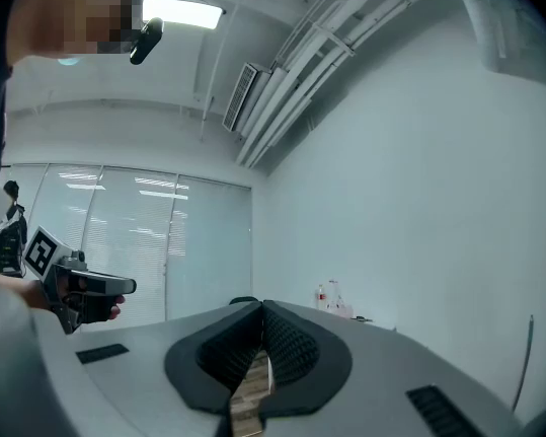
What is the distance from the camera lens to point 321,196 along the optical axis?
148.0cm

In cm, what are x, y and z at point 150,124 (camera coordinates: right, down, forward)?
(-196.9, -156.6, 185.8)

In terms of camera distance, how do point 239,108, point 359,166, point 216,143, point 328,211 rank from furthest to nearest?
point 216,143 > point 239,108 > point 328,211 > point 359,166

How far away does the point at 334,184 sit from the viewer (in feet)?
4.427

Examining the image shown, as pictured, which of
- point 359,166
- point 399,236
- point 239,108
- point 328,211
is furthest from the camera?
point 239,108

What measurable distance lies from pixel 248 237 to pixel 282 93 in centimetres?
182.6

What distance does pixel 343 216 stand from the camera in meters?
1.220

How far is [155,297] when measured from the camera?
4.420ft

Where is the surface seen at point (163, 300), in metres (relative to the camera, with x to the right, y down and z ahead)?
(-1.251, 0.934, 1.379)

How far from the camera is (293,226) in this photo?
5.944 feet

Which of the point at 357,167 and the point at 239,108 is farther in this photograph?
the point at 239,108

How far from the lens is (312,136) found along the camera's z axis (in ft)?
5.567

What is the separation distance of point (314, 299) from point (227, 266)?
1.154 m

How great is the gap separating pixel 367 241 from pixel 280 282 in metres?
1.231

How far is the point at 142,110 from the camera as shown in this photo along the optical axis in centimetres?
183.0

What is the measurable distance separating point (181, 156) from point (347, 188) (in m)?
2.236

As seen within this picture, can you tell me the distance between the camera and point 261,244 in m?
2.202

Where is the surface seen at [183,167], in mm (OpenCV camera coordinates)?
(-1281, -746, 1970)

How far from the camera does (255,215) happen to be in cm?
230.9

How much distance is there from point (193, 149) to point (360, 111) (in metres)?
2.248

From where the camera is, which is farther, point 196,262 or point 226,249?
point 226,249

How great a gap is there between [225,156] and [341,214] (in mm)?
2020

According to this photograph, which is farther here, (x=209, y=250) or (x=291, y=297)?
(x=209, y=250)
